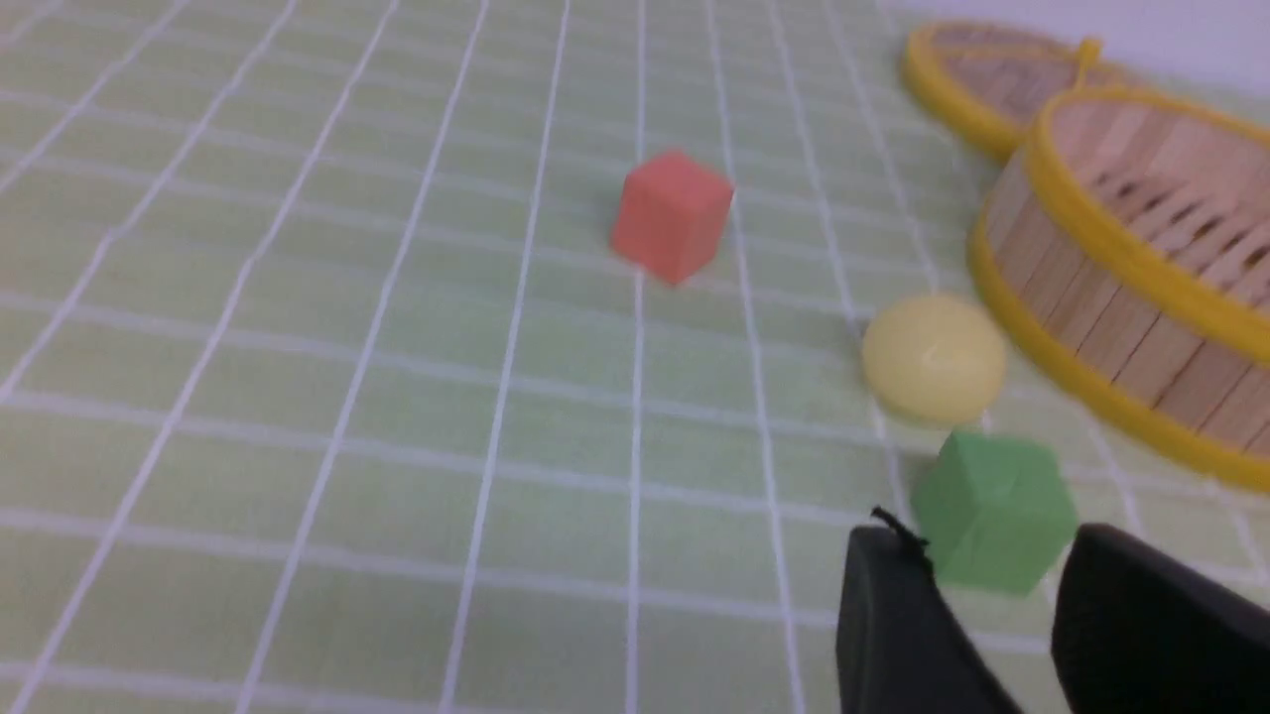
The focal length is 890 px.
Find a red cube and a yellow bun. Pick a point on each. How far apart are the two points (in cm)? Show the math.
Red cube: at (677, 196), depth ≈ 36.4 cm
Yellow bun: at (933, 338), depth ≈ 34.0 cm
Difference across the image ≈ 11.2 cm
Depth difference = 36.4 - 34.0 = 2.4 cm
Total distance = √(difference across the image² + depth difference²) = √(11.2² + 2.4²) = 11.5 cm
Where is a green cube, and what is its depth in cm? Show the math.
Pixel: (994, 509)
Edge pixels: (981, 588), (1007, 437)
Apparent span = √((1007 - 981)² + (588 - 437)²) = 153 px
True span ≈ 5.1 cm
Depth = focal length × true span / apparent span = 890 × 5.1 / 153 = 29.7 cm
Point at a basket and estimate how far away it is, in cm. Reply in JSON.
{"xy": [1122, 231], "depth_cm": 36.1}
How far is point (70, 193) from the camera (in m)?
0.340
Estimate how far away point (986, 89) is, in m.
0.584
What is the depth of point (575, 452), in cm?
30.2
